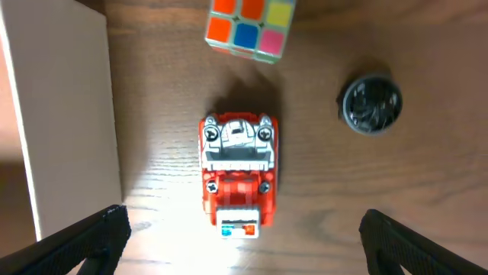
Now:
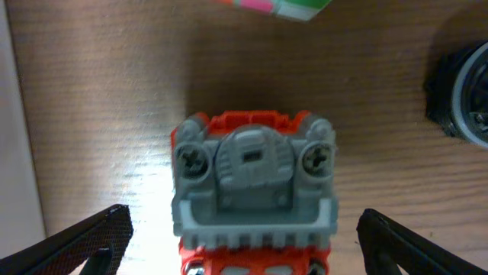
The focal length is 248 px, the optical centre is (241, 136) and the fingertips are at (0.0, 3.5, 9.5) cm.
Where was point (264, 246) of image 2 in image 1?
[241, 170]
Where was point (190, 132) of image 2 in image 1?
[210, 121]
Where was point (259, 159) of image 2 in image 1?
[239, 133]
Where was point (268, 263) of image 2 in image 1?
[242, 178]
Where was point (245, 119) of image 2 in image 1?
[235, 116]
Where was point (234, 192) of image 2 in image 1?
[228, 147]
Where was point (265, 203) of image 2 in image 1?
[242, 152]
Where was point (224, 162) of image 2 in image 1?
[224, 134]
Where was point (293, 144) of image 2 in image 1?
[254, 127]
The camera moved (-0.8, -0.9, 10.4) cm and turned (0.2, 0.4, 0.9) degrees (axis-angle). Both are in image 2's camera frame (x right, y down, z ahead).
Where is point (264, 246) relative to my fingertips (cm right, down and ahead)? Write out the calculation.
In image 1: (241, 170)
Lens distortion: small
With the camera's turn undone = (241, 170) rotated by (-0.2, -0.4, -0.9) degrees = (240, 171)
Shift in y = 171 − 246 = -75 px
Pixels from centre = 171 − 136 = 35 px
Depth = (focal length × move down − pixels from centre × move ahead) ÷ shift = (248 × (-0.9) − 35 × 10.4) ÷ (-75) = (-223.2 − 364) ÷ (-75) = -587.2 ÷ (-75) = 7.8 cm
Right of the camera = (x − centre x) × depth ÷ focal length = (264 − 241) × 7.8 ÷ 248 = 0.7 cm
Down from the camera = (y − centre y) × depth ÷ focal length = (246 − 136) × 7.8 ÷ 248 = 3.5 cm
Offset = (right, down, depth) − fingertips = (0.7, 3.5, 7.8) − (0.0, 3.5, 9.5) = (0.7, 0.0, -1.7) cm
Is that point where the fingertips would close? yes
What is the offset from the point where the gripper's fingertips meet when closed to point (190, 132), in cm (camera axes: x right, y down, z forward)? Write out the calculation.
In image 1: (210, 121)
Lens distortion: small
With the camera's turn undone = (210, 121) rotated by (-0.2, -0.4, -0.9) degrees = (208, 122)
Shift in x = 208 − 190 = 18 px
Pixels from centre = 208 − 241 = -33 px
Depth = (focal length × move right − pixels from centre × move ahead) ÷ shift = (248 × (-0.8) − (-33) × 10.4) ÷ 18 = (-198.4 − (-343.2)) ÷ 18 = 144.8 ÷ 18 = 8.0 cm
Right of the camera = (x − centre x) × depth ÷ focal length = (190 − 241) × 8.0 ÷ 248 = -1.6 cm
Down from the camera = (y − centre y) × depth ÷ focal length = (132 − 136) × 8.0 ÷ 248 = -0.1 cm
Offset = (right, down, depth) − fingertips = (-1.6, -0.1, 8.0) − (0.0, 3.5, 9.5) = (-1.6, -3.6, -1.5) cm
Is that point where the fingertips would close? no
